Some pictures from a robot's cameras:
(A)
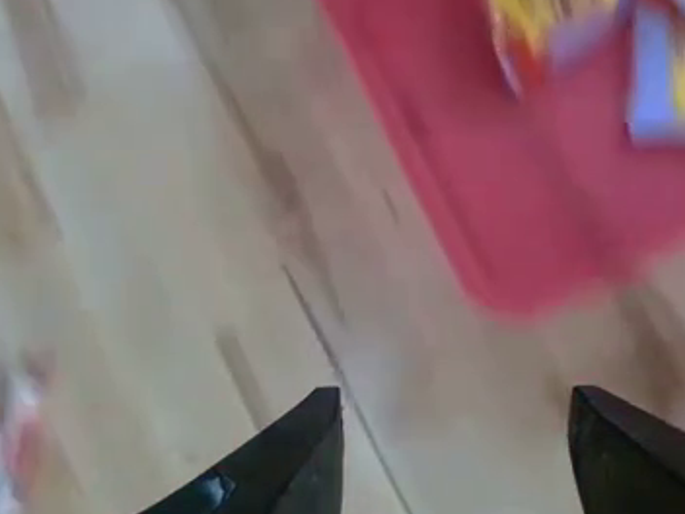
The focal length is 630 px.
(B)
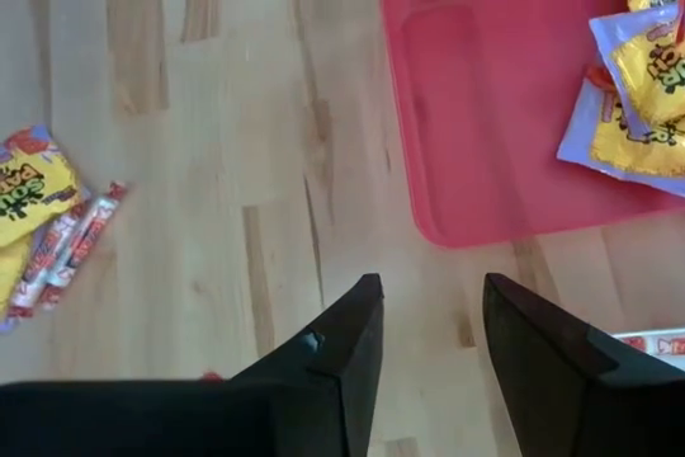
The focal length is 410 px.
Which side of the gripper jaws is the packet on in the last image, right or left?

right

